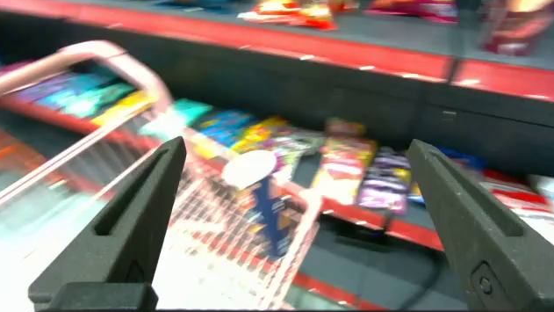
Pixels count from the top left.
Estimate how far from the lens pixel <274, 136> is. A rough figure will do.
approximately 92 centimeters
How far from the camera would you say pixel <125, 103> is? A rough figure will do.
approximately 107 centimeters
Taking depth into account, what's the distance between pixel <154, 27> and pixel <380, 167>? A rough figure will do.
approximately 68 centimeters
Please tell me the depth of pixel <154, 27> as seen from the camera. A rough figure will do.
approximately 64 centimeters
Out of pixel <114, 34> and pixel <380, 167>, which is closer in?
pixel <380, 167>
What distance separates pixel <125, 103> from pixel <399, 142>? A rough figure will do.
approximately 98 centimeters
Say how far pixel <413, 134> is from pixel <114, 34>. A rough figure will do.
approximately 111 centimeters
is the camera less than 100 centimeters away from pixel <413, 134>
yes
